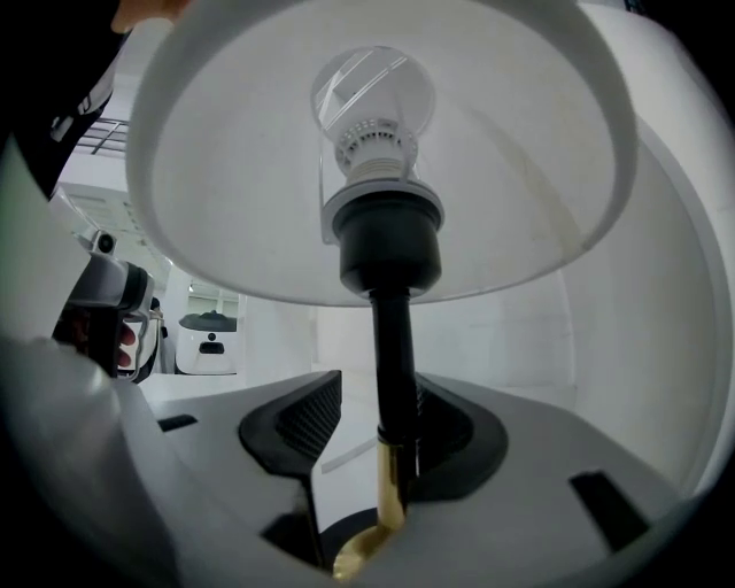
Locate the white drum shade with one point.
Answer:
(551, 173)

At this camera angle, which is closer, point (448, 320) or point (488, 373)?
point (488, 373)

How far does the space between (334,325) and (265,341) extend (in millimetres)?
225

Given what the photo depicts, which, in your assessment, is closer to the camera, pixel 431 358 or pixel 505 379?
pixel 505 379

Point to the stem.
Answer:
(393, 357)

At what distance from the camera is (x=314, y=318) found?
616mm

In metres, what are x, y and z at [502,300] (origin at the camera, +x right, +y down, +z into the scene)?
(0.216, 0.018, 0.247)

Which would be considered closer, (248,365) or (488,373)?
(488,373)

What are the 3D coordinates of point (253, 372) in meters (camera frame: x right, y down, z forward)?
(-0.356, 0.250, 0.434)

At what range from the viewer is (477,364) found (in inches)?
10.13

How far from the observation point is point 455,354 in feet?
0.944

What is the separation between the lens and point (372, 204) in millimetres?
89

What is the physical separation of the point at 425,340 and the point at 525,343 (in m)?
0.180

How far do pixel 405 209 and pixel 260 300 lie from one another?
0.550m

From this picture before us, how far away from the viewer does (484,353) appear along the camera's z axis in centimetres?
25.4

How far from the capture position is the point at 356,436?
25.6cm

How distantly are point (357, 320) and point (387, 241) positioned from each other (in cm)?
40.3

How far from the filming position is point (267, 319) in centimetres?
49.5

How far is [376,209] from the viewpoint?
0.289 feet
